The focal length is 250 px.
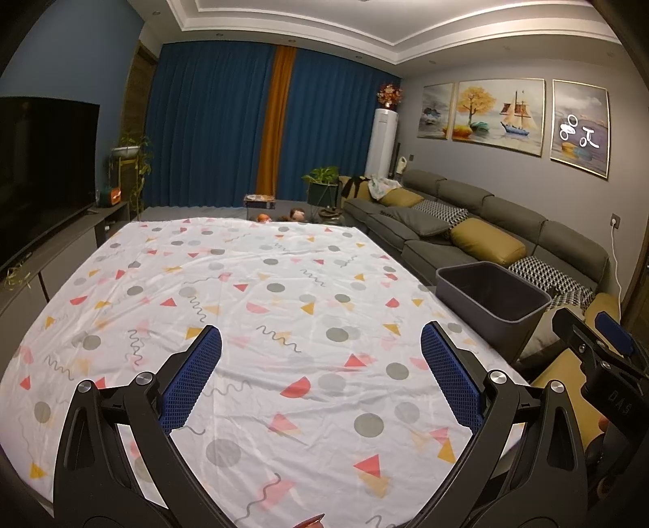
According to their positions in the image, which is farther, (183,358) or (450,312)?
(450,312)

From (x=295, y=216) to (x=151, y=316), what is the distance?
1.294 metres

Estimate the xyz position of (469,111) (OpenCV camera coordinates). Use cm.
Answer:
(162.7, -163.5, 203.5)

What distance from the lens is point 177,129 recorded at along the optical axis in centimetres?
252.0

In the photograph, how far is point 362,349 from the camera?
0.319 metres

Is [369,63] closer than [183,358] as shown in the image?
No

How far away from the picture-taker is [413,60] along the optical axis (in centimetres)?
230.2

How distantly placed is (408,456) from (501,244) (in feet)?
5.887

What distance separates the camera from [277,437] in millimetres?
187

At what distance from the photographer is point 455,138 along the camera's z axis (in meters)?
2.308

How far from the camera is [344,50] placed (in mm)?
2470

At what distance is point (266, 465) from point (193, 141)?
346.2 centimetres

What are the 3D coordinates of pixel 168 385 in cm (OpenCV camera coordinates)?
(-5.0, 4.1, 6.2)

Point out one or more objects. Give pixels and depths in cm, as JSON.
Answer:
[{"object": "patterned sheet", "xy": [284, 325], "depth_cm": 34.0}]

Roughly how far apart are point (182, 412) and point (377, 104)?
13.253 feet

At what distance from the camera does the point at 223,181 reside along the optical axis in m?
3.032

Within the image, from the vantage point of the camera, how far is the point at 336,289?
0.453 metres

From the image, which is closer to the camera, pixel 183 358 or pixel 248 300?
pixel 183 358
